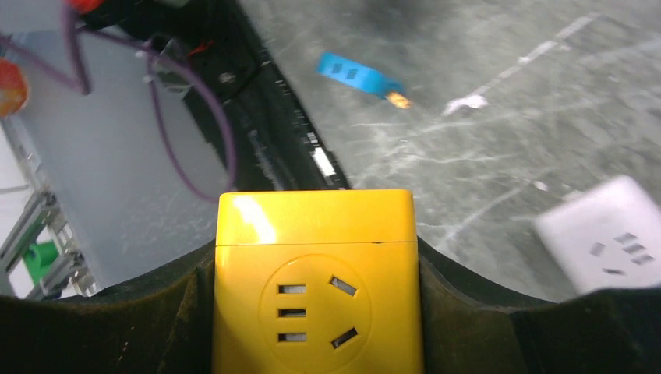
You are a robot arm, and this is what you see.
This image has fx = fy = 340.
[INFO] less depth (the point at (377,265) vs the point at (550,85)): The point at (377,265).
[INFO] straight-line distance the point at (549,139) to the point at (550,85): 0.038 m.
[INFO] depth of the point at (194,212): 0.425 m.
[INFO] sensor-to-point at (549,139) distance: 0.242 m.
